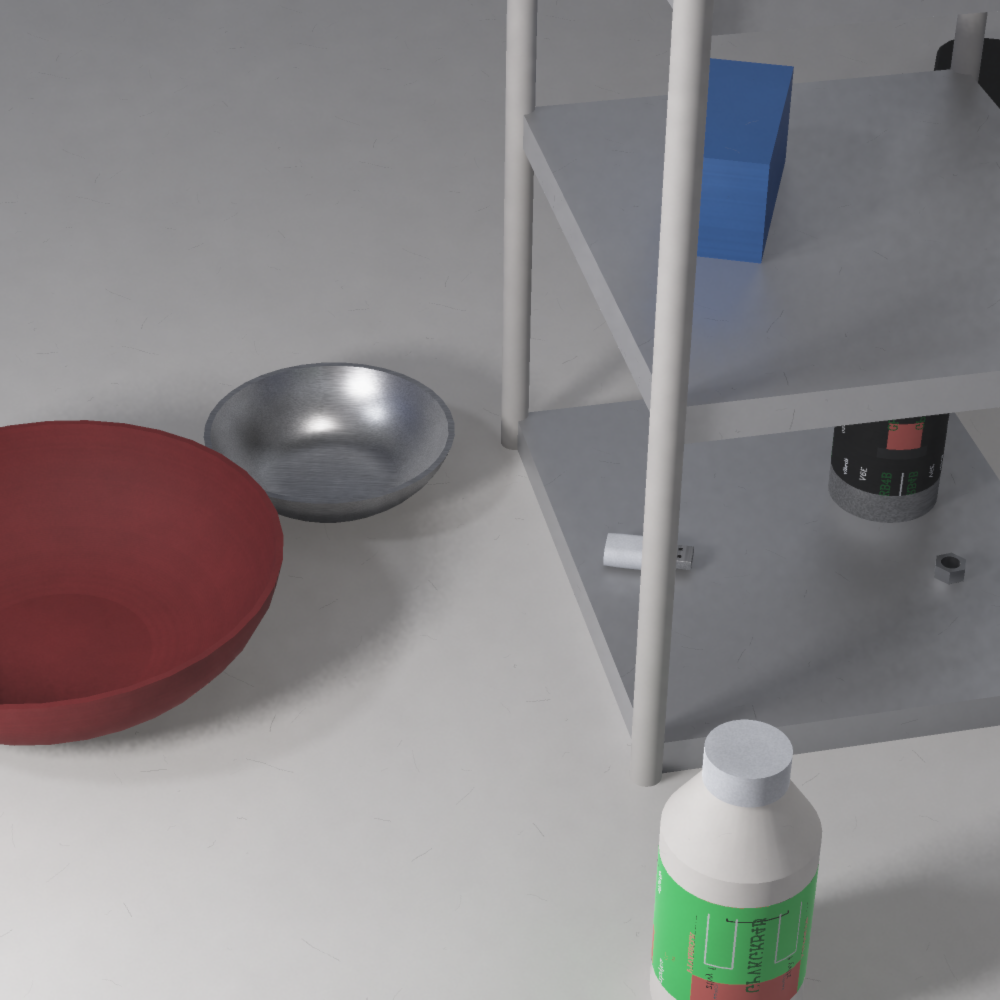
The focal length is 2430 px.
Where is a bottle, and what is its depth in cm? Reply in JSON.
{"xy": [736, 874], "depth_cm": 82.2}
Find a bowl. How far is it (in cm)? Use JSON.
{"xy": [333, 438], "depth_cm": 116.9}
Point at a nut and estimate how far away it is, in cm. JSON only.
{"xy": [949, 568], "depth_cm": 106.0}
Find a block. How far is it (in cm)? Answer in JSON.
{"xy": [742, 157], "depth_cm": 94.3}
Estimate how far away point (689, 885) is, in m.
0.832
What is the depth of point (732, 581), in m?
1.062
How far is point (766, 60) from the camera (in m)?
1.521
